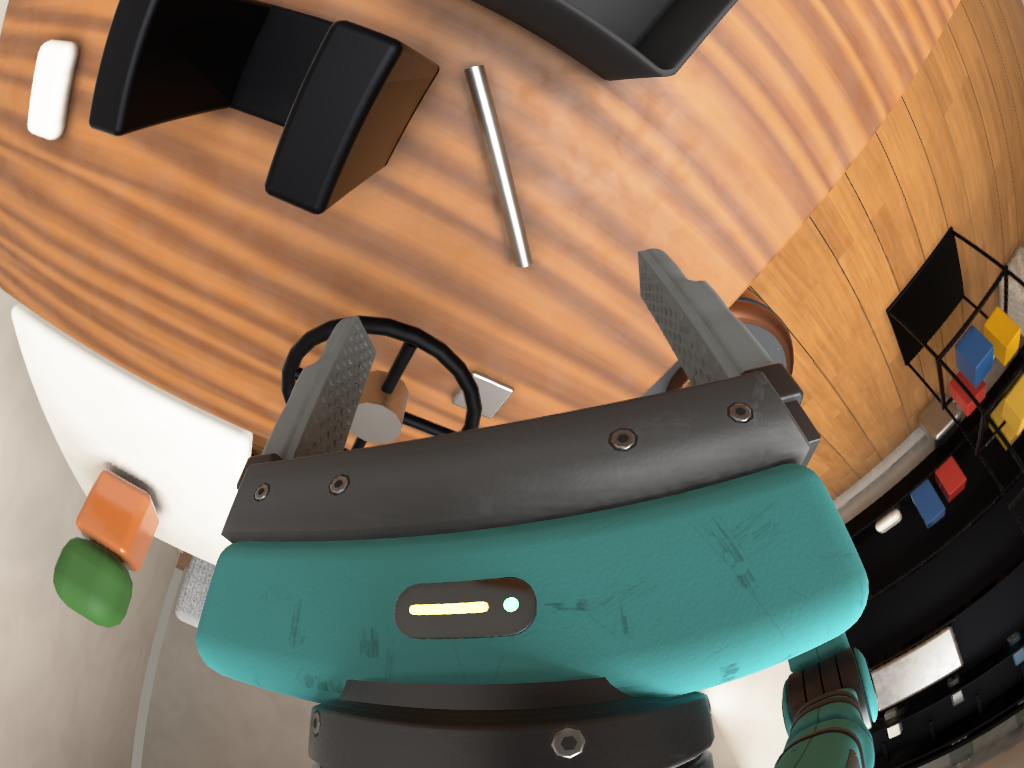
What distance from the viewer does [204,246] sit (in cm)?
31.0

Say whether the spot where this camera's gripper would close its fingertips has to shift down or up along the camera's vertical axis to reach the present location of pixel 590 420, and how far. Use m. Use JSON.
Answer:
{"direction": "down", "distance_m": 0.038}

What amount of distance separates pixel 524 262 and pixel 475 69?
0.568 ft

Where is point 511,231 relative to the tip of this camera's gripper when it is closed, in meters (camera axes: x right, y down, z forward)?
(0.005, -0.099, 0.172)

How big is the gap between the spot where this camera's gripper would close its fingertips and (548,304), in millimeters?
247

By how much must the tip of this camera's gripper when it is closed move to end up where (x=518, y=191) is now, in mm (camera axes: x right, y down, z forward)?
(11, -134, 163)

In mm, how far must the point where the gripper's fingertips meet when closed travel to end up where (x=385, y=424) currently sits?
168

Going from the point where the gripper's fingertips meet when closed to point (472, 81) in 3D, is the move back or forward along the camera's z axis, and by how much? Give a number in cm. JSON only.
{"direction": "forward", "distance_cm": 8.7}

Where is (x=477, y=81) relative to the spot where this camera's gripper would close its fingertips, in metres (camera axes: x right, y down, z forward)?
(-0.020, -0.195, 0.086)

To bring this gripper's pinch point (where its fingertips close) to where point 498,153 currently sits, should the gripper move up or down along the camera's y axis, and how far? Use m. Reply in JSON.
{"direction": "up", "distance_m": 0.150}

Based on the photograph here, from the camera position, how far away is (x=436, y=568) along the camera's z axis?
0.163ft

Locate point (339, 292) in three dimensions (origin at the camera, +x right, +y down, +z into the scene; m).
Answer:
(-0.173, -0.092, 0.365)

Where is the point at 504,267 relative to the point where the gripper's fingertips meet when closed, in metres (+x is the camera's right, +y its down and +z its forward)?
(-0.001, -0.078, 0.211)

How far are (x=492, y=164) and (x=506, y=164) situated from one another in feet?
0.037

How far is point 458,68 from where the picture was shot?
0.239 m

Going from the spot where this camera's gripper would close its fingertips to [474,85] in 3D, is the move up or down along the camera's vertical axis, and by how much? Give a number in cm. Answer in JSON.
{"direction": "up", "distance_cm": 19.3}

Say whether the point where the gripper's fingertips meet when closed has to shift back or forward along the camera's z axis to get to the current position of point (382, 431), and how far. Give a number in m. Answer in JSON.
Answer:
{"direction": "forward", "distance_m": 0.134}

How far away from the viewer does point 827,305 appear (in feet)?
4.168

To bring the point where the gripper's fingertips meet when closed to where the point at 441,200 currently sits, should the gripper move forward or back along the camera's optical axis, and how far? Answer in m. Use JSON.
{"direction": "forward", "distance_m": 0.164}
